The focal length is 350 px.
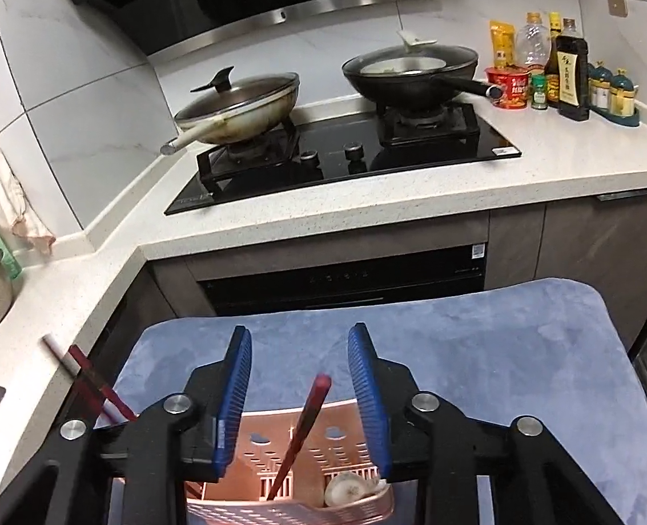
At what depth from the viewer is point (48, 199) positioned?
59.4 centimetres

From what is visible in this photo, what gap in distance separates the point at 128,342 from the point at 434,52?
90.5 cm

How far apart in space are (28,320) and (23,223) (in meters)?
0.225

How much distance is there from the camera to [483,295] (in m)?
0.432

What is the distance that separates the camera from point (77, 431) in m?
0.059

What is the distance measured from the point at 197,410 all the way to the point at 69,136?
2.663ft

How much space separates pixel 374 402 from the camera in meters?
0.083

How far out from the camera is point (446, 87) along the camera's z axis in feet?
2.045

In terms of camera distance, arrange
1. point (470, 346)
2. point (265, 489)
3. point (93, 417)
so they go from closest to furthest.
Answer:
1. point (265, 489)
2. point (470, 346)
3. point (93, 417)

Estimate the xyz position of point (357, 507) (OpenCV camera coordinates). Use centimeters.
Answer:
(2.6, 16.7, 19.9)

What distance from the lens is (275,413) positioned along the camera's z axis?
21.8 centimetres

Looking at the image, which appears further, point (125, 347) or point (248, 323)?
point (125, 347)

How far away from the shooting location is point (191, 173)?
2.983 ft

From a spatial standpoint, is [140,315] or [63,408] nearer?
[63,408]

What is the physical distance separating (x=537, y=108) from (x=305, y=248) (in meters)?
0.759

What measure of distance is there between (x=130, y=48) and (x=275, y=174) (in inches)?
25.69

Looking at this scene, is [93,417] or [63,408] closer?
[63,408]

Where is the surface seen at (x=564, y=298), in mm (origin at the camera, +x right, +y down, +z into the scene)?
(319, 49, 387)

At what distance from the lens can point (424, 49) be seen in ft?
2.271

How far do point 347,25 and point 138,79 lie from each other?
0.644 m

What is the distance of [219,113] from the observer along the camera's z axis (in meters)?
0.664

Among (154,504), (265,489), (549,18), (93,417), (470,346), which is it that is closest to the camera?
(154,504)

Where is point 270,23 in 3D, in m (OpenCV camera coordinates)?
(-0.135, -0.661, 0.809)
